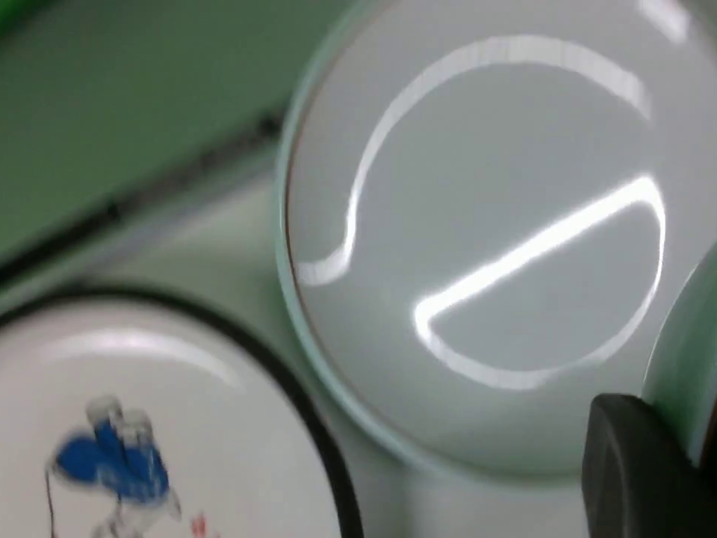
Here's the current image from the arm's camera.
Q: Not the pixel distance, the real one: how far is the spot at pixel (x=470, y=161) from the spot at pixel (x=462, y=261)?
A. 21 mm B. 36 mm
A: B
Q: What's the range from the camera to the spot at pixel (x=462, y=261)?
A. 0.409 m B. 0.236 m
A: B
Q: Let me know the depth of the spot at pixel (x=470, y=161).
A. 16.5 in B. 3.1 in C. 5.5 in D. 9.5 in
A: D
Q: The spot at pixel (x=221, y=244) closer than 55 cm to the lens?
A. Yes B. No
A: A
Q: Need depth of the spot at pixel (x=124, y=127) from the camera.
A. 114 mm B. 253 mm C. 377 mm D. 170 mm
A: B
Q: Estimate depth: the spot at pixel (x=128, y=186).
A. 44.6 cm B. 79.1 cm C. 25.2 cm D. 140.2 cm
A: C
